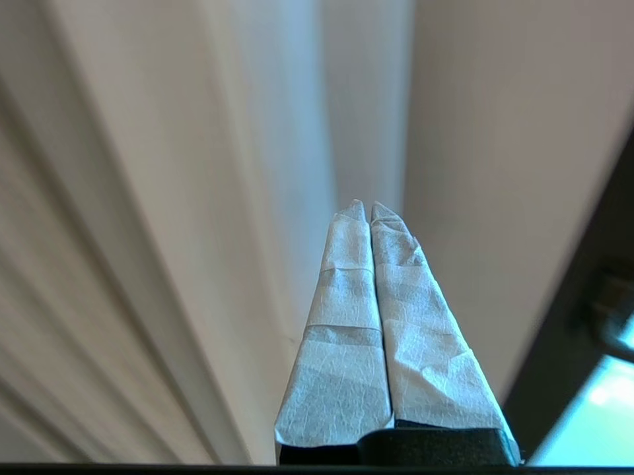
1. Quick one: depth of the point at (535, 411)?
63.8 centimetres
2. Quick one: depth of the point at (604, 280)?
44.0 centimetres
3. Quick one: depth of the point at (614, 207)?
38.2 centimetres
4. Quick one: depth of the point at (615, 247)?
41.0 centimetres
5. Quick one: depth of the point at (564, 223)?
41.4 centimetres
